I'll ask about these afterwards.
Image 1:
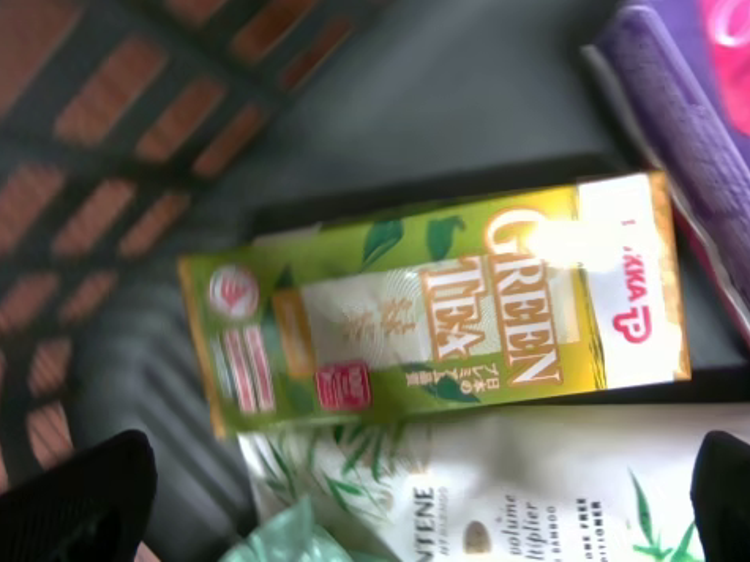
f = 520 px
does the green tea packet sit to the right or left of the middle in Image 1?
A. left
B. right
B.
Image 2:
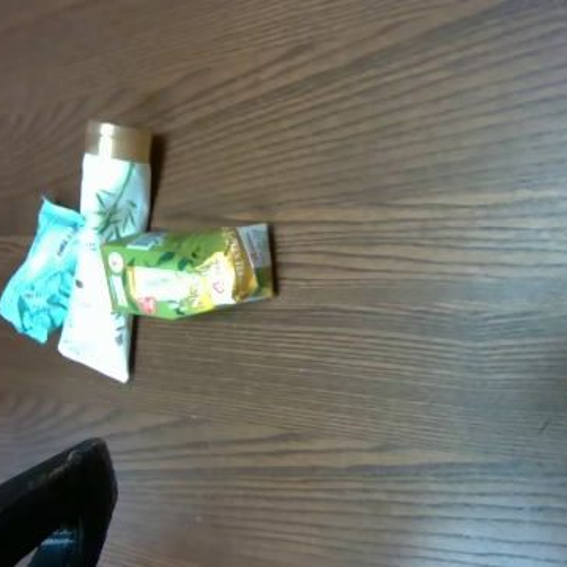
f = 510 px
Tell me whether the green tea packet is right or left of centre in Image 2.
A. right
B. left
B.
